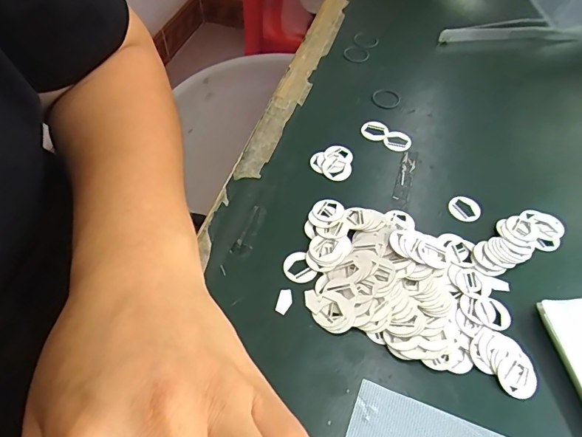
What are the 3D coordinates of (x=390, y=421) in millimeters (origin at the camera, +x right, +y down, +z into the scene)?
(43, 88, 182)

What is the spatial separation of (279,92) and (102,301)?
20.2 cm

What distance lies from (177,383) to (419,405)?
11.0 cm

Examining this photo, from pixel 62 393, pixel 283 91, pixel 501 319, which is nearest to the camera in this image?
pixel 62 393

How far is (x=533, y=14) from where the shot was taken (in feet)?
1.113

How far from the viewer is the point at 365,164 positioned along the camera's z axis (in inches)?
10.56

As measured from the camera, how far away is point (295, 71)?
1.063 feet

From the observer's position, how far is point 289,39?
101.9 centimetres

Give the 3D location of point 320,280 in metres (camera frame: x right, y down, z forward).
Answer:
(0.016, 0.032, 0.220)

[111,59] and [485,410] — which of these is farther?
[111,59]

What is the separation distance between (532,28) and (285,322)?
1.083 feet

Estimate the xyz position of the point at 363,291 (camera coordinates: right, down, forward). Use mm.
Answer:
(36, 37, 209)

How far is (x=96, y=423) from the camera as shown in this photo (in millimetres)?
119

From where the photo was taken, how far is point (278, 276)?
222mm

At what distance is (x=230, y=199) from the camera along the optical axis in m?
0.250

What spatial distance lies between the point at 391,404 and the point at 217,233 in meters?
0.124

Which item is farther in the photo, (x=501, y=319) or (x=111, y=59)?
(x=111, y=59)

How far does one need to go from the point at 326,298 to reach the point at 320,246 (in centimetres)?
3.1

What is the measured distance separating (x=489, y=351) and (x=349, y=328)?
66mm

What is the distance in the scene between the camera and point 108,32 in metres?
0.268

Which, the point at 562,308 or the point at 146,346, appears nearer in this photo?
the point at 146,346

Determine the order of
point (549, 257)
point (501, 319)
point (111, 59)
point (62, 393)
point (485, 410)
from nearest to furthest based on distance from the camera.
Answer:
point (62, 393)
point (485, 410)
point (501, 319)
point (549, 257)
point (111, 59)

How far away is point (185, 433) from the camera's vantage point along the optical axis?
12.4 centimetres
